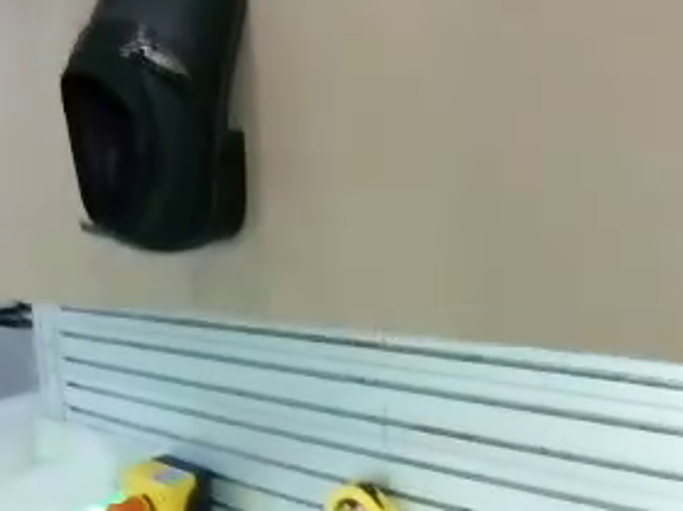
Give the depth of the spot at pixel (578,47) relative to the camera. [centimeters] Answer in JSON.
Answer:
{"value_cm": 42.7}
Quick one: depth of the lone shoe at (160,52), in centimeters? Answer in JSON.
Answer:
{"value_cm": 52.3}
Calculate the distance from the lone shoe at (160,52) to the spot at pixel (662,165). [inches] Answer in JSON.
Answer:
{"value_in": 11.6}
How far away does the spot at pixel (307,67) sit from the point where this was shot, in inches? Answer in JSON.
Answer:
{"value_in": 21.2}
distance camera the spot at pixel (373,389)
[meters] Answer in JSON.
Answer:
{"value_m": 0.711}
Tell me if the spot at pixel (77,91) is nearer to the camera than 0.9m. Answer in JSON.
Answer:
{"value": true}
